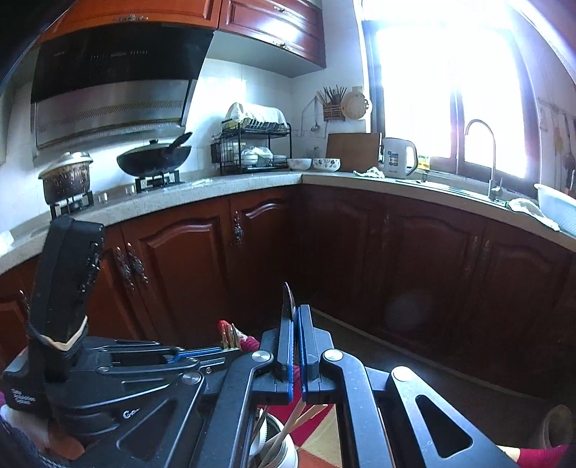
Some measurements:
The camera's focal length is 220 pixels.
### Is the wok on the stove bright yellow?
No, the wok is black.

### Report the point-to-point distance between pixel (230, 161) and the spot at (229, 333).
1049 mm

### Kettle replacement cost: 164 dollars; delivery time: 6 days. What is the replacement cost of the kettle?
164 dollars

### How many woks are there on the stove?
There is one wok on the stove.

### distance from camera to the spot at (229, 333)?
405 mm

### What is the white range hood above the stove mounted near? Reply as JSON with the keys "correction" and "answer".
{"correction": "The range hood is black and silver, not white.", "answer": "It is mounted near the reddish-brown upper cabinets."}

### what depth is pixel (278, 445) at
152 mm

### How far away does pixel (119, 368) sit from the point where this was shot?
82 mm

